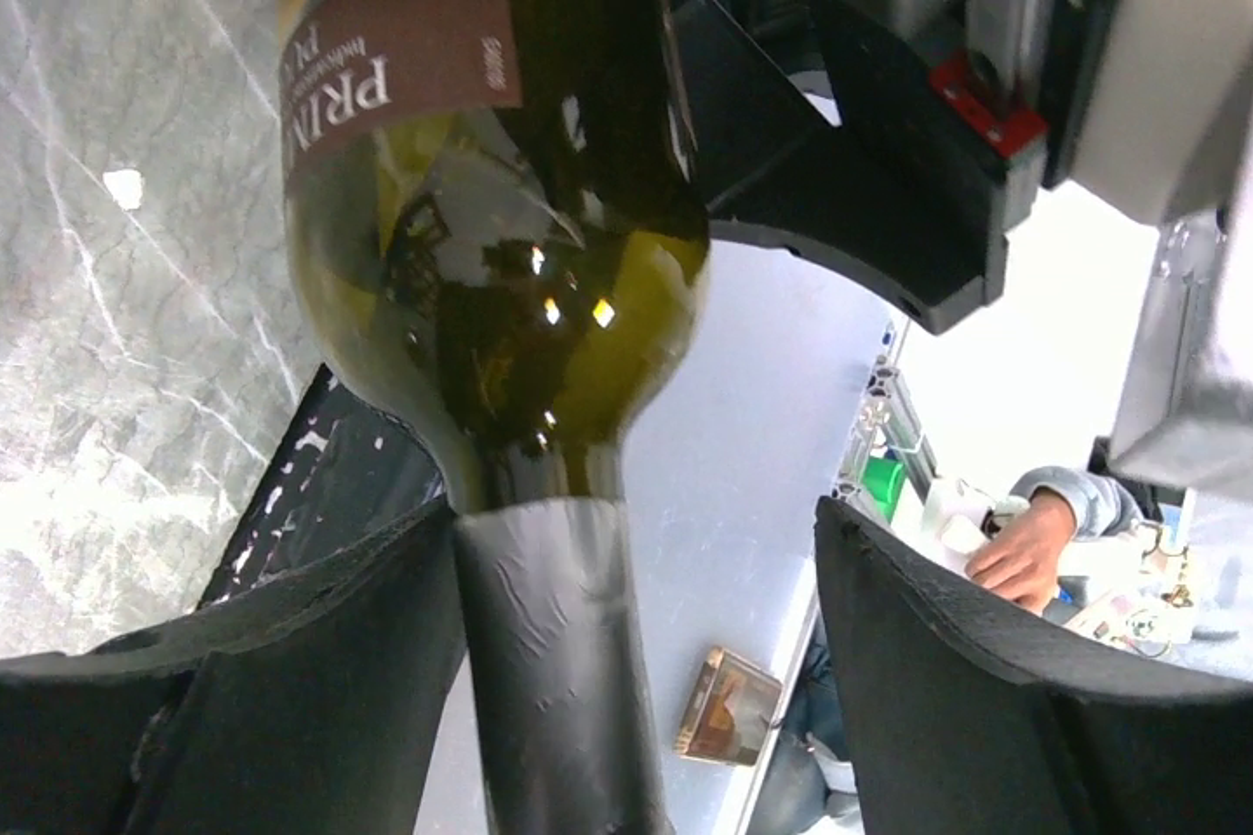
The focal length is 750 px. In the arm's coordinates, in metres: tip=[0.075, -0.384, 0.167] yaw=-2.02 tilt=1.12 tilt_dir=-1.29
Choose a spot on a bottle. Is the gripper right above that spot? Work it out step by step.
Bottle: at (496, 221)
Going straight down, the gripper lands at: (243, 410)
Gap right in the picture ≈ -0.036 m (measured parallel to the ground, though from here the point appears right of the landing spot)
Gap up in the picture ≈ 0.055 m
Picture right, in the arm's axes = (cos(yaw), sin(yaw)) = (cos(-2.02), sin(-2.02)) = (-0.434, -0.901)
Picture up, in the arm's axes = (-sin(yaw), cos(yaw)) = (0.901, -0.434)
Move = gap right × picture right + gap up × picture up = -0.036 × (-0.434, -0.901) + 0.055 × (0.901, -0.434) = (0.065, 0.009) m
Goal = tip + move = (0.075, -0.384) + (0.065, 0.009) = (0.140, -0.375) m
Distance to move = √(0.065² + 0.009²) = 0.066 m
Lined up (within 0.02 m)? 0.066 ≥ 0.02, so no
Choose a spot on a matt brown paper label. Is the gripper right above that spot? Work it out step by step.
Matt brown paper label: at (388, 60)
Going straight down, the gripper lands at: (243, 410)
Gap right in the picture ≈ -0.040 m (measured parallel to the ground, though from here the point appears right of the landing spot)
Gap up in the picture ≈ 0.078 m
Picture right, in the arm's axes = (cos(yaw), sin(yaw)) = (cos(-2.02), sin(-2.02)) = (-0.434, -0.901)
Picture up, in the arm's axes = (-sin(yaw), cos(yaw)) = (0.901, -0.434)
Move = gap right × picture right + gap up × picture up = -0.040 × (-0.434, -0.901) + 0.078 × (0.901, -0.434) = (0.088, 0.002) m
Goal = tip + move = (0.075, -0.384) + (0.088, 0.002) = (0.163, -0.382) m
Distance to move = √(0.088² + 0.002²) = 0.088 m
Lined up (within 0.02 m)? 0.088 ≥ 0.02, so no
